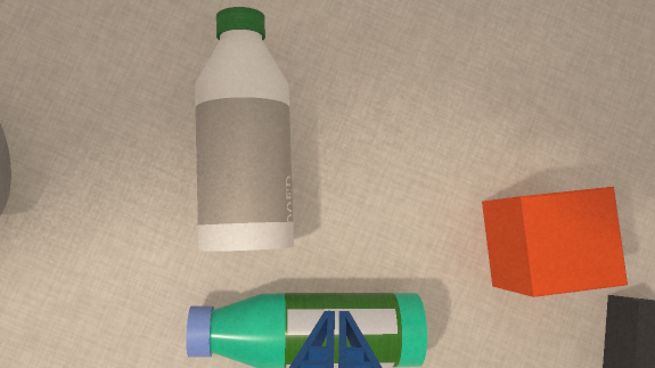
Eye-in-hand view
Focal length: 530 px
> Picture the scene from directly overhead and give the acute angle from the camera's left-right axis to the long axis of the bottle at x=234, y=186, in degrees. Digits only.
88
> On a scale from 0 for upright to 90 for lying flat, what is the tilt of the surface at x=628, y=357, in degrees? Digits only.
0
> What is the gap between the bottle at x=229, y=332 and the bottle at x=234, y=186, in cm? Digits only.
2.8
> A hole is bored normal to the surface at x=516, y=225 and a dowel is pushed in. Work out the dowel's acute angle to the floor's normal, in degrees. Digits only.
90
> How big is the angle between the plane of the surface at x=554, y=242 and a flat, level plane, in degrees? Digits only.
0
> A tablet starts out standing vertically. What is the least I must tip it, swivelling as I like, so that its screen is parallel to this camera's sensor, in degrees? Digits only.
82
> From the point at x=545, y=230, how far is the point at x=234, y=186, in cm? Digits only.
18.1
